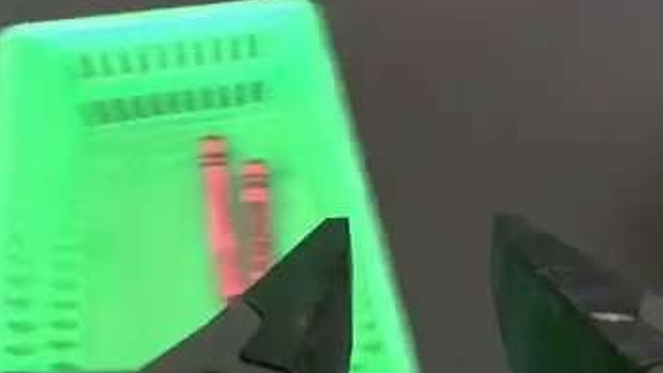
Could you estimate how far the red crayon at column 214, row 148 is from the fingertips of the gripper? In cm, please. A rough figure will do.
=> 16 centimeters
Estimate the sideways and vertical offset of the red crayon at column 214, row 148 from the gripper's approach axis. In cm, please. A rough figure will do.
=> left: 7 centimeters and down: 3 centimeters
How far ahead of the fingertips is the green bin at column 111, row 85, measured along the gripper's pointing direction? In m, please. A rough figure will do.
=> 0.14 meters
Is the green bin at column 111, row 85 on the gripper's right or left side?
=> left
